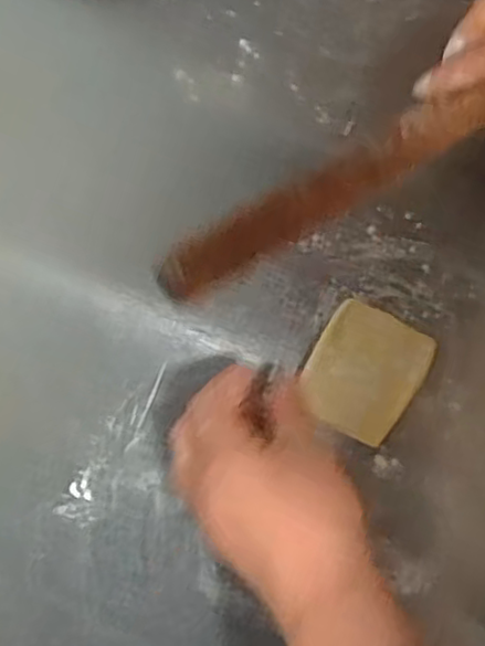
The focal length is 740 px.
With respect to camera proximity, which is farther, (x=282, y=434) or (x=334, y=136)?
(x=334, y=136)

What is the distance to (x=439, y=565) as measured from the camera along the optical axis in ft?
1.421

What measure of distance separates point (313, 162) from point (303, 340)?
0.114 meters

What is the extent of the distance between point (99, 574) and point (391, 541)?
0.543ft

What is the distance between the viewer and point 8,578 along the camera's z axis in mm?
461

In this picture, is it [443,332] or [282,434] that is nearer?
[282,434]

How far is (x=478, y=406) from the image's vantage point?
43.1 cm

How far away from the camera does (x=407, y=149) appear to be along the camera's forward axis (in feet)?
1.133

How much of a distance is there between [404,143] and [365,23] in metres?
0.167

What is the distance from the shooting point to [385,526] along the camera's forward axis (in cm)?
43.6

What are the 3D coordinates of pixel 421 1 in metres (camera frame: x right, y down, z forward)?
(0.118, -0.212, 0.454)

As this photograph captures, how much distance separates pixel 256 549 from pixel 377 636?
0.070 metres

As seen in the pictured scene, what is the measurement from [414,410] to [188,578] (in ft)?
0.522

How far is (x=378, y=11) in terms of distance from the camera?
46.2cm

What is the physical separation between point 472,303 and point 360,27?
197mm

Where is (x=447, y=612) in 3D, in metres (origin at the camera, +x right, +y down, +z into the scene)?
(0.118, 0.163, 0.431)

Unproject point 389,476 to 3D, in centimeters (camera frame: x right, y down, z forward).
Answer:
(8.7, 8.8, 43.6)

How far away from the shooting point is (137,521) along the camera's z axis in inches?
17.99

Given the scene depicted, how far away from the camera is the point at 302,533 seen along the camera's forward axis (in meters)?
0.339

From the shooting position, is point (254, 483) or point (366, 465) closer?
point (254, 483)

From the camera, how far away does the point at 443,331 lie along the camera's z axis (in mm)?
438
